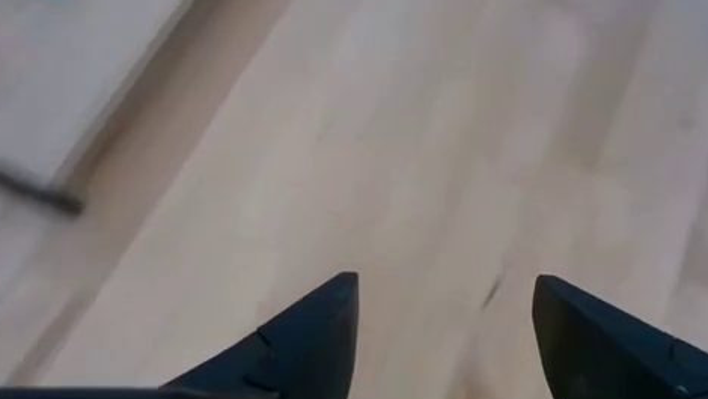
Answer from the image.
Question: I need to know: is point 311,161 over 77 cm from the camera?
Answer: no

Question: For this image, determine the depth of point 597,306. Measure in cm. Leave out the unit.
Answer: 8.1

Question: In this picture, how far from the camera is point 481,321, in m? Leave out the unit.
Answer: 0.344

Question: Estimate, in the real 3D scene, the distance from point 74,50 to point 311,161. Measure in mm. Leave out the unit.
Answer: 161

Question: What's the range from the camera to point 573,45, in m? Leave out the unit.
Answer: 0.410

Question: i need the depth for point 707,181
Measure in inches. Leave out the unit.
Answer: 15.3

